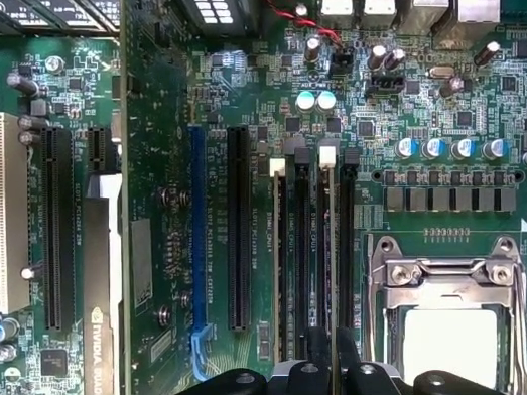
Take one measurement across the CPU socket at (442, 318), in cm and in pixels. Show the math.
Actual span ≈ 7.4 cm
Endpoints: (367, 318), (526, 318)
Span in the image = 526 - 367 = 159 px
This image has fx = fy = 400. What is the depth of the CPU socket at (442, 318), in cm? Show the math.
Depth = focal length * actual span / span in the image = 400 * 7.4 / 159 = 18.6 cm
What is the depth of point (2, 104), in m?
0.178
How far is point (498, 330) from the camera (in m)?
0.180
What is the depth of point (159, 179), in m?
0.134
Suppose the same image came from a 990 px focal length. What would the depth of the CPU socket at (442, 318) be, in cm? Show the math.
Depth = focal length * actual span / span in the image = 990 * 7.4 / 159 = 46.1 cm
